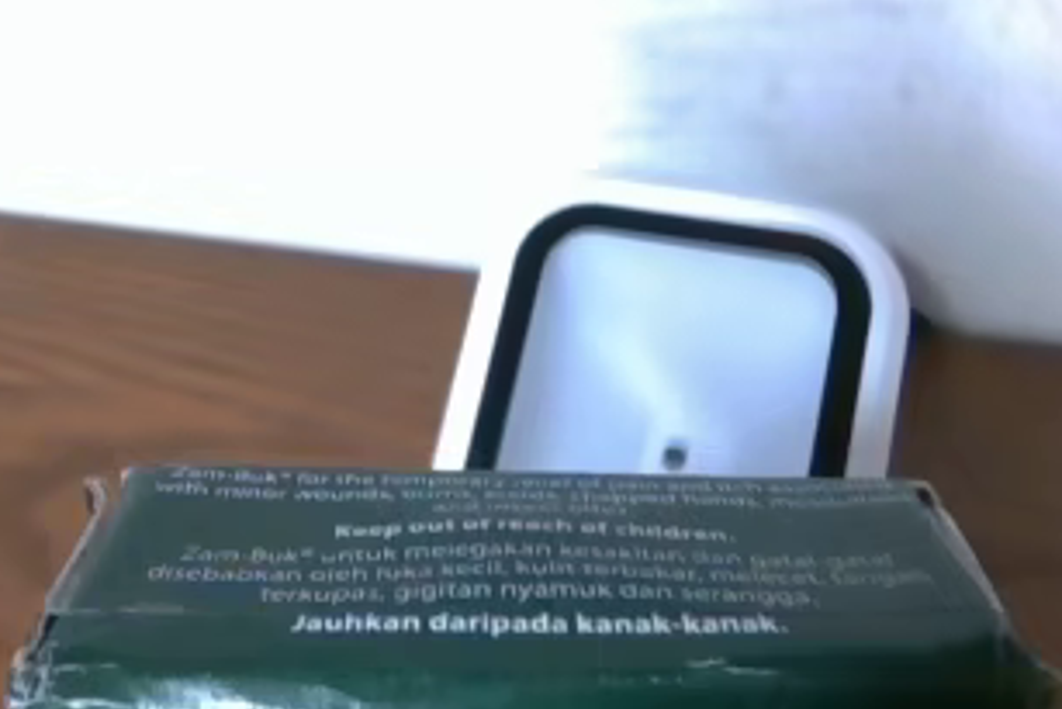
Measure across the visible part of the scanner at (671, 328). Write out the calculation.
Physical span ≈ 8.2 cm
Endpoints: (469, 323), (908, 336)
Span in pixels = √((908 - 469)² + (336 - 323)²) = 439 px
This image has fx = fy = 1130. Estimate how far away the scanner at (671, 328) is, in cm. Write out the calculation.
Depth = focal length × physical span / span in pixels = 1130 × 8.2 / 439 = 21.1 cm
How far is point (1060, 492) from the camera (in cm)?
26.6
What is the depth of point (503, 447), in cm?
21.2
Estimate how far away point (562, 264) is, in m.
0.22
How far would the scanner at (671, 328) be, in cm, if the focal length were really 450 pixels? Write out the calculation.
Depth = focal length × physical span / span in pixels = 450 × 8.2 / 439 = 8.4 cm
